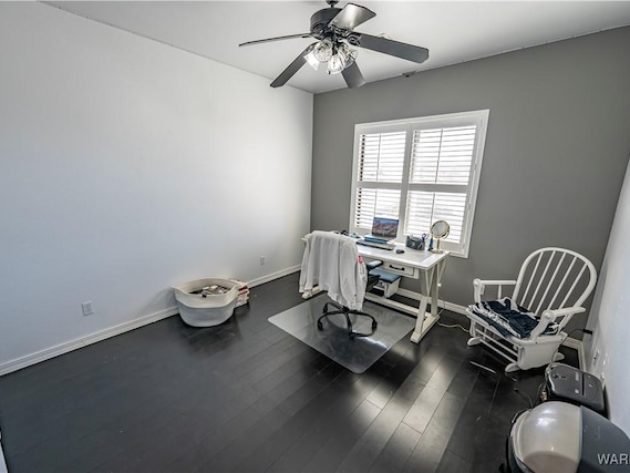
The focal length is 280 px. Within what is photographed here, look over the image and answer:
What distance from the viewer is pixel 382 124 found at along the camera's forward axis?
335 cm

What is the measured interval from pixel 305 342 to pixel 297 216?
2041 mm

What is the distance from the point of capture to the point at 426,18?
1.99m

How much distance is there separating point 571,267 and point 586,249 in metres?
0.18

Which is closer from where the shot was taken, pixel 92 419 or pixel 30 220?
pixel 92 419

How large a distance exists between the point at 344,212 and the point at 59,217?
2.99m

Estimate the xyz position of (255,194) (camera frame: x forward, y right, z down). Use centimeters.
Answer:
(345, -75, -52)

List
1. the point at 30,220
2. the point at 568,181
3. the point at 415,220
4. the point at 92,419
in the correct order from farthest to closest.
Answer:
1. the point at 415,220
2. the point at 568,181
3. the point at 30,220
4. the point at 92,419

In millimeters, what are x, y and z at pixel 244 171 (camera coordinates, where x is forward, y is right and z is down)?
(3261, -836, -767)

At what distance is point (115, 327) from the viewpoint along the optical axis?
246 centimetres

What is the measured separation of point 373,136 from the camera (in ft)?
11.4

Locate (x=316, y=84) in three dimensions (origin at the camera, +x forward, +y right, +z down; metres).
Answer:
(3.52, 0.01, -1.90)

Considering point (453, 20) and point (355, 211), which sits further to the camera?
point (355, 211)

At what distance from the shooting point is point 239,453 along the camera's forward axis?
1500 millimetres

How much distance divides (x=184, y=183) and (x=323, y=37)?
184 cm

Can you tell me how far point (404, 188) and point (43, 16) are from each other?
3348mm

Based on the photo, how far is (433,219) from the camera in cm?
315

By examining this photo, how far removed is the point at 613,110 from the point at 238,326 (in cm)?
353

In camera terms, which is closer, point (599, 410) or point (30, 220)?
point (599, 410)

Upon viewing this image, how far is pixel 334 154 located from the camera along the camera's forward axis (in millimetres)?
3867

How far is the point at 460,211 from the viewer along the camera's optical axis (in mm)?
2963

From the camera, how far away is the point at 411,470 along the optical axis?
1.46 m

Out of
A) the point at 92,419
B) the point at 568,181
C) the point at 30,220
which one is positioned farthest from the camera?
the point at 568,181
